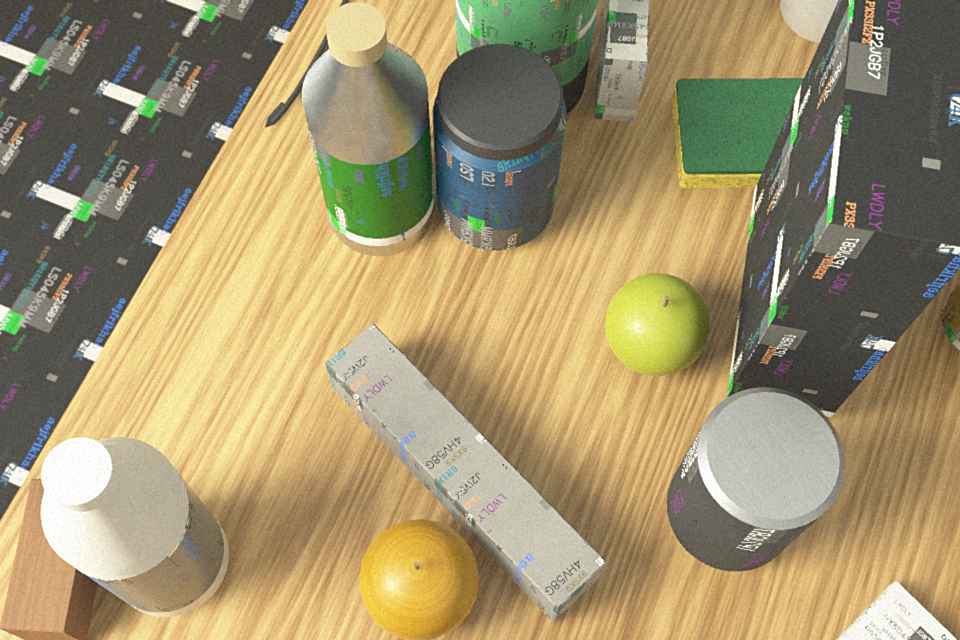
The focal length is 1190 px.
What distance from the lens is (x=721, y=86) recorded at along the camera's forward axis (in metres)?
0.783

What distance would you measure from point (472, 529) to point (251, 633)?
0.446 ft

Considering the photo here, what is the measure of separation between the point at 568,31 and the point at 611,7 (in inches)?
2.24

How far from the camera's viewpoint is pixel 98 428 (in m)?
0.711

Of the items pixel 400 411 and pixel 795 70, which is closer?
pixel 400 411

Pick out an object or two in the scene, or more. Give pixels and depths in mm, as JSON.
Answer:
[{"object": "bottle", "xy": [132, 524], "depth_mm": 544}]

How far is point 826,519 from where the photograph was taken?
27.28 inches

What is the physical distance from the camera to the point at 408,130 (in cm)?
64.1

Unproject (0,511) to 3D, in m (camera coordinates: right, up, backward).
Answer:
(-0.612, -0.244, -1.521)

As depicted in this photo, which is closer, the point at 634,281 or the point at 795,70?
the point at 634,281

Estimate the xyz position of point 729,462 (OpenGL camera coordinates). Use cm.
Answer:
(12.4, -7.1, -59.2)

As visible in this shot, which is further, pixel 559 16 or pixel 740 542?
pixel 559 16

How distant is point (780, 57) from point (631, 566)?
0.371 m

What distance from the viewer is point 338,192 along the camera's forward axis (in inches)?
27.34

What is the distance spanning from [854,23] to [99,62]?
1.466 m

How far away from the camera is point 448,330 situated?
738mm

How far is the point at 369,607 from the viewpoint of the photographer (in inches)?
24.90

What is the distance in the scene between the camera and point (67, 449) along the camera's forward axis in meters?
0.520
